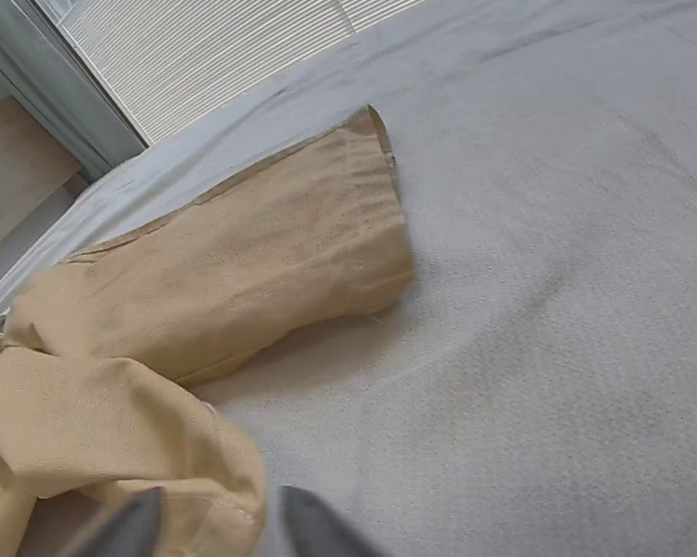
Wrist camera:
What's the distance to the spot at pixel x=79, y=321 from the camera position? around 22.1 cm
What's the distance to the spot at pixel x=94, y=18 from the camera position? around 91.7 cm
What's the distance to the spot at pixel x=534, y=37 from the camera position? around 32.4 cm
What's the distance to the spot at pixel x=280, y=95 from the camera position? around 61.9 cm
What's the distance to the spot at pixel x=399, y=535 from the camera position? around 9.5 cm
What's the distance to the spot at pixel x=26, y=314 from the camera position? around 22.1 cm
